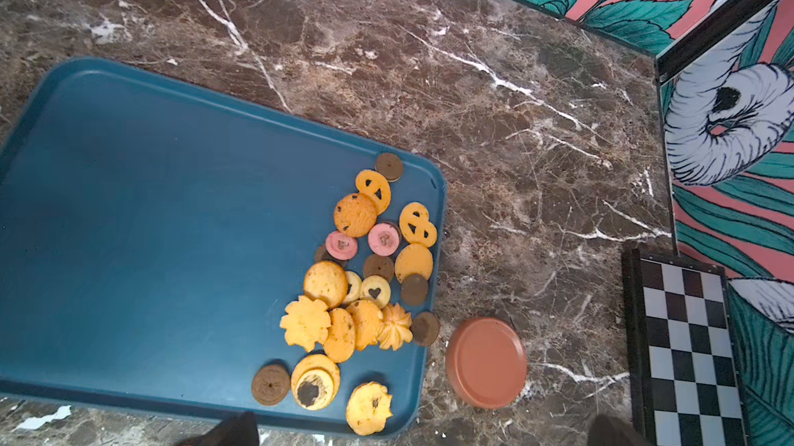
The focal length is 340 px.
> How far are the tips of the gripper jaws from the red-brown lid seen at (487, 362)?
263mm
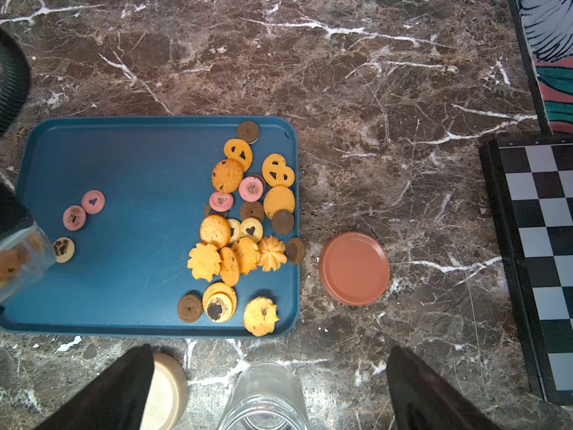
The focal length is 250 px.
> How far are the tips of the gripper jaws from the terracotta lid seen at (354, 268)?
224mm
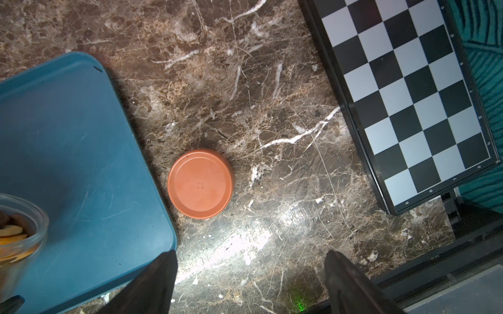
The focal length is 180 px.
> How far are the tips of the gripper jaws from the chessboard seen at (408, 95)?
252mm
